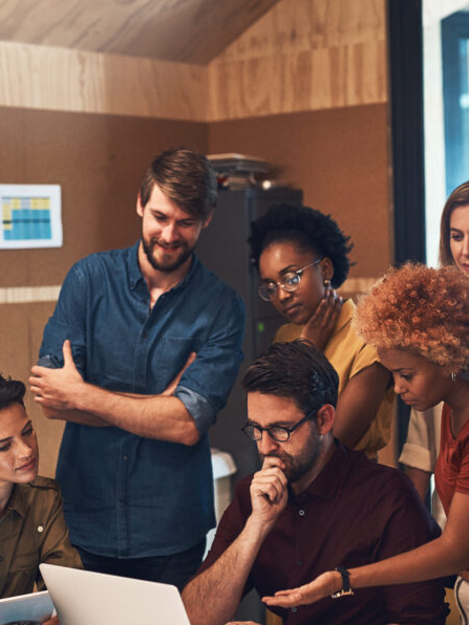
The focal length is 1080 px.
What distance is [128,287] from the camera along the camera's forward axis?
2927 mm

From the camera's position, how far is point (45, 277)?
3763 mm

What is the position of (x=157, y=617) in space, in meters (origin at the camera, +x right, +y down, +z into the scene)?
(-0.13, 0.51, 1.82)

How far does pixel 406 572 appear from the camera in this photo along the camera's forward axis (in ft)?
6.66

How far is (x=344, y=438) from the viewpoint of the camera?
266 centimetres

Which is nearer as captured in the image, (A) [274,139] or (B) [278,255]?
(B) [278,255]

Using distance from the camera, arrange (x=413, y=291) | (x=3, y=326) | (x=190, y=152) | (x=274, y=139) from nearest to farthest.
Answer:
1. (x=413, y=291)
2. (x=190, y=152)
3. (x=3, y=326)
4. (x=274, y=139)

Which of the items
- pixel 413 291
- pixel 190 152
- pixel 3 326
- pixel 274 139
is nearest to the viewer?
pixel 413 291

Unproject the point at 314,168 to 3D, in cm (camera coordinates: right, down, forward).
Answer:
(31, -55, 416)

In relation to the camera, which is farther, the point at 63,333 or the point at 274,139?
the point at 274,139

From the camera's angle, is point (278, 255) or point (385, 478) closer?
point (385, 478)

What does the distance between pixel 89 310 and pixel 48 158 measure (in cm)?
104

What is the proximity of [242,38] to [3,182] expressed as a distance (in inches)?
49.9

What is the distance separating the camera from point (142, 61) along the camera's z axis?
4117 mm

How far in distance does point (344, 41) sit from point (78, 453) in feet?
6.47

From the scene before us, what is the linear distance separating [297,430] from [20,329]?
1650 mm

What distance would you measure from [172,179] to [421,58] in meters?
1.57

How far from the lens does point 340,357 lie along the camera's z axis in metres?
2.77

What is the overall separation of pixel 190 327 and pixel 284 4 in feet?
6.04

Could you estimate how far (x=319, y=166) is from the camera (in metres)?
4.15

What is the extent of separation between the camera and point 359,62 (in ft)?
13.1

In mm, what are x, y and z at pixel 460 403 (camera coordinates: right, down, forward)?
(437, 176, 2102)

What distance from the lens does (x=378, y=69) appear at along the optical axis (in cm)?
396
